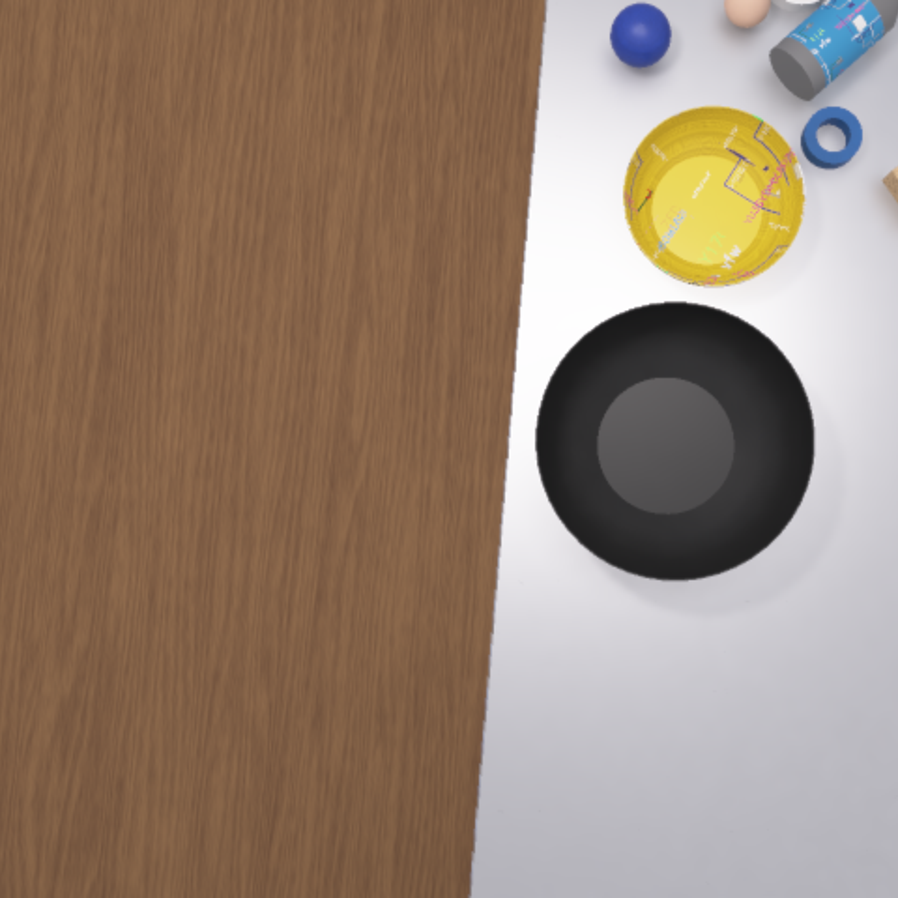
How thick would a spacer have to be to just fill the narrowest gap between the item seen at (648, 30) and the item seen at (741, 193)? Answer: 0.062m.
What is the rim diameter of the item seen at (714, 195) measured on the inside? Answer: 0.162m.
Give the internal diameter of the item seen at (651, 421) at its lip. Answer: 0.237m.
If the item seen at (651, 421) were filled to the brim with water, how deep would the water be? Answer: 0.086m.
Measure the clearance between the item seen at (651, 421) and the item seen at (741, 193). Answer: 0.028m.
